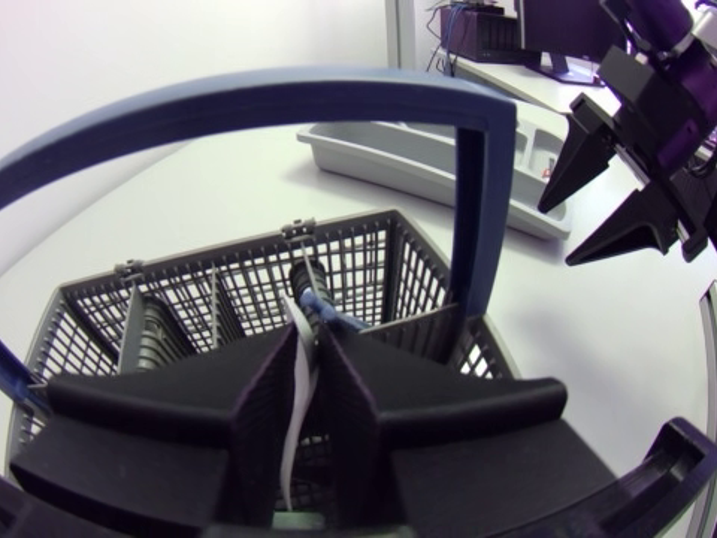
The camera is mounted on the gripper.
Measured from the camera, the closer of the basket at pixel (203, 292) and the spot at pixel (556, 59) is the basket at pixel (203, 292).
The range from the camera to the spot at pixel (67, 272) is 31.9 centimeters.
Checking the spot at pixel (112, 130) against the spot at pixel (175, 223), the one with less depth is the spot at pixel (112, 130).
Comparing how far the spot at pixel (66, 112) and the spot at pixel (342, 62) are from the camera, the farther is the spot at pixel (342, 62).
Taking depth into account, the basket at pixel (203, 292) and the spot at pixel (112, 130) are 14.4 centimeters apart.
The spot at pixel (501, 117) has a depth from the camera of 7.2 centimeters.
